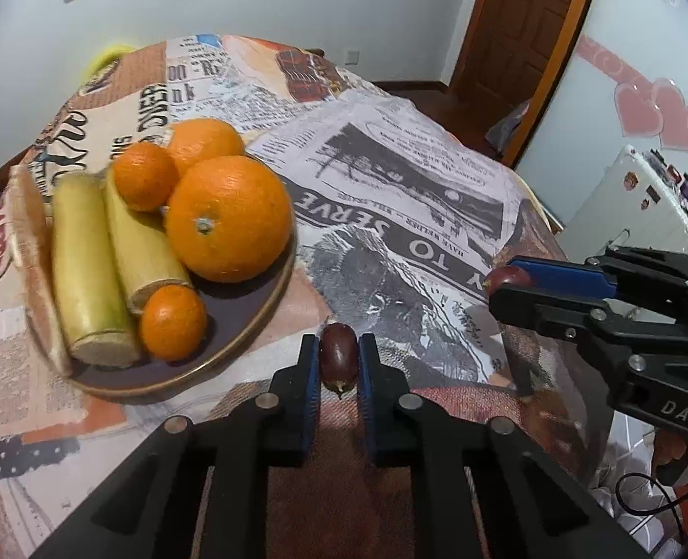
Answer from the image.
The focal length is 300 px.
Please estimate how far the spot at 558,204 lies from the spot at 324,10. [centimetres] Tell me briefly.
About 144.9 centimetres apart.
Tell me how far into the scene the spot at 340,284 sits, measured from the camera. [centimetres] Tell me briefly.
The camera is 16.0 centimetres from the spot at 340,284.
Depth reading at the spot at 558,204 in centimetres? Tell me briefly.
102.3 centimetres, roughly.
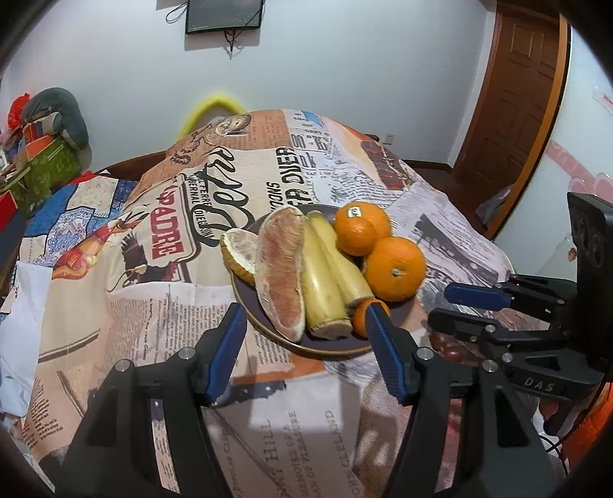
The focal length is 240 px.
Please estimate how far the spot at 471,353 lies from the spot at 409,242. [centimetres] Tell me briefly.
About 13.4 centimetres apart.
Tell me how far into the scene the spot at 456,185 sits, measured from the camera. [centimetres] Tell me briefly.
The camera is 185.3 centimetres from the spot at 456,185.
Depth reading at the spot at 395,312 in centimetres? Tell me briefly.
21.4 centimetres, roughly.
